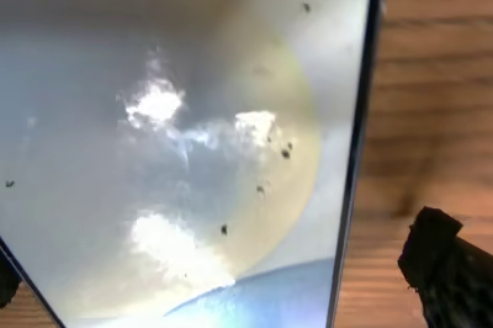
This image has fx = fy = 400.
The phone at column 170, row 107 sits 4.2cm from the gripper's fingertips.
